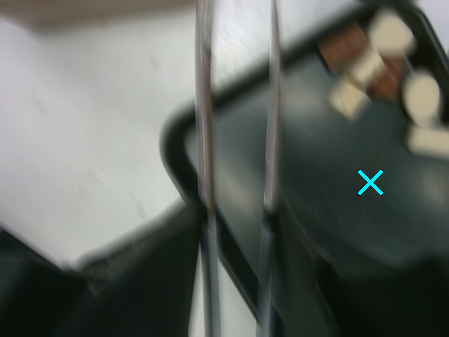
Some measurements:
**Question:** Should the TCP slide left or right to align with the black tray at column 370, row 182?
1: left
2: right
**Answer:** 2

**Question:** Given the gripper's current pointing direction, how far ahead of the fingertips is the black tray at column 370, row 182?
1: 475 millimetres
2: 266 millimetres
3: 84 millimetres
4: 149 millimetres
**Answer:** 3

